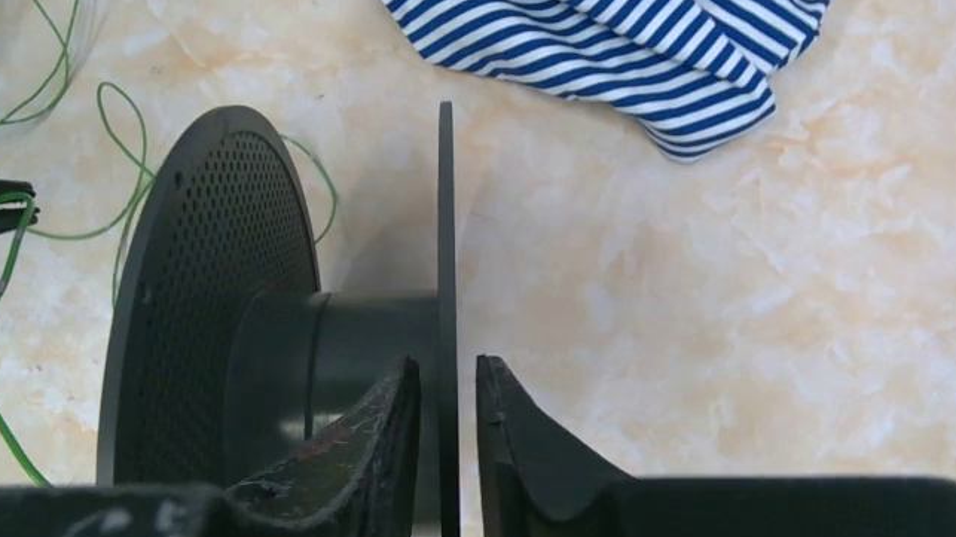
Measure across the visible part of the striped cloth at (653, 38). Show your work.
Physical span ≈ 19.7 cm
Edges: (408, 38), (815, 38)
Apparent span = 815 - 408 = 407 px
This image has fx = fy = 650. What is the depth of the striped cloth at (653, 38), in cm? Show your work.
Distance = focal length * physical span / apparent span = 650 * 19.7 / 407 = 31.5 cm
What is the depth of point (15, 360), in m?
0.31
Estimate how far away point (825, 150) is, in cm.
33.5
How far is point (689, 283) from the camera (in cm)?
32.4
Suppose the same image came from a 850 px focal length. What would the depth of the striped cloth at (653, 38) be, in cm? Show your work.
Distance = focal length * physical span / apparent span = 850 * 19.7 / 407 = 41.1 cm
